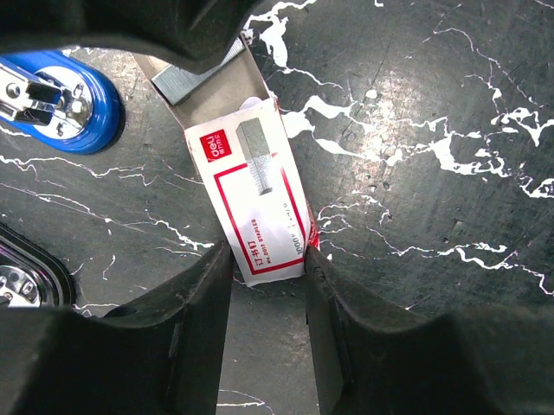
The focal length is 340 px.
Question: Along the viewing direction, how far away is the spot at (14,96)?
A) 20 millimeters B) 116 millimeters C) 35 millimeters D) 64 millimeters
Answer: B)

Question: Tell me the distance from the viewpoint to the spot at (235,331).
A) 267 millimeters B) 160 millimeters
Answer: B)

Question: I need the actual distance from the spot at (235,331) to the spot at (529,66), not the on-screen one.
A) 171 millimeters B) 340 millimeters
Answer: A)

